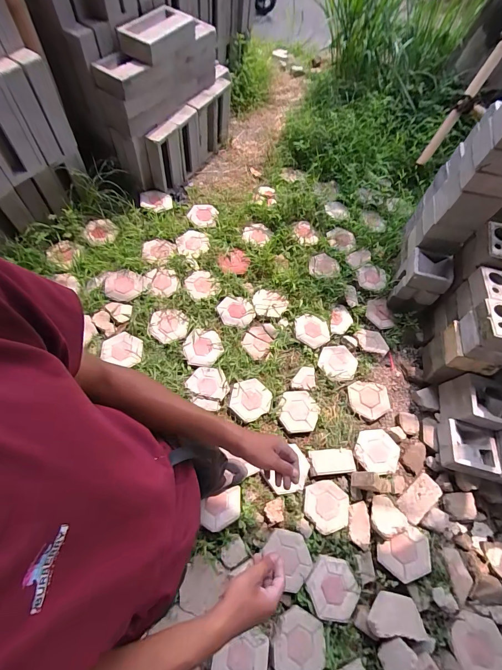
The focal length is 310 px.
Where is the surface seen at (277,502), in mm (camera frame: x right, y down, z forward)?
(117, 729, 1348)

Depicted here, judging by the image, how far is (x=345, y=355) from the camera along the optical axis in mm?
1682

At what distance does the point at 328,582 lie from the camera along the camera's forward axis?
1.241m

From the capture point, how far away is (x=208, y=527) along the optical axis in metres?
1.274

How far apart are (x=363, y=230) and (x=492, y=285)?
2.900 ft

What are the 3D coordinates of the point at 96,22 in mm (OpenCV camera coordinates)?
(-658, -1332, 1322)

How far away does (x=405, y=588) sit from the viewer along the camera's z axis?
4.110 ft

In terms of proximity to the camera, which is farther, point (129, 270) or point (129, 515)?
point (129, 270)

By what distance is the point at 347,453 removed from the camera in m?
1.452

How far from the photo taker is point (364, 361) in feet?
5.505

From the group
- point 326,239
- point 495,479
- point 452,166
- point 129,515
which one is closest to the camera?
point 129,515

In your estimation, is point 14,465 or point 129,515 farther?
point 129,515

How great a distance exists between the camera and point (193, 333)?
63.90 inches

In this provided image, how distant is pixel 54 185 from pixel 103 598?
6.154 ft

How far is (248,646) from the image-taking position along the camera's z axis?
1147 mm

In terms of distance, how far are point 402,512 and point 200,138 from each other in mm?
2500

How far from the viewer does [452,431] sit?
4.670 feet

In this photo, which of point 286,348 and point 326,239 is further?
point 326,239

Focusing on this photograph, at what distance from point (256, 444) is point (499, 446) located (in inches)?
56.29

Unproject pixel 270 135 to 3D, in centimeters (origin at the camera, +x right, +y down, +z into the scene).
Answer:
(14.2, -148.5, 230.9)

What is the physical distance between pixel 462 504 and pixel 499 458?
0.262 m

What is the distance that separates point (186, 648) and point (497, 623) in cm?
154.0

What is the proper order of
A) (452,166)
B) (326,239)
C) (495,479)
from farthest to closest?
1. (326,239)
2. (452,166)
3. (495,479)
